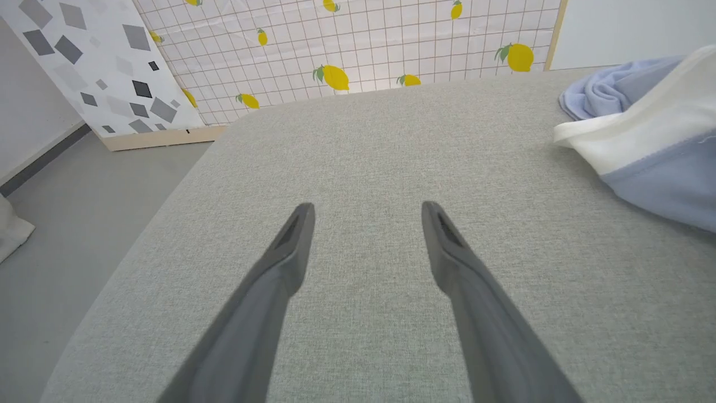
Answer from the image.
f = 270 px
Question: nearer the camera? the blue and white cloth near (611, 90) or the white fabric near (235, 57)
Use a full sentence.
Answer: Checking the blue and white cloth near (611, 90) against the white fabric near (235, 57), the one with less depth is the blue and white cloth.

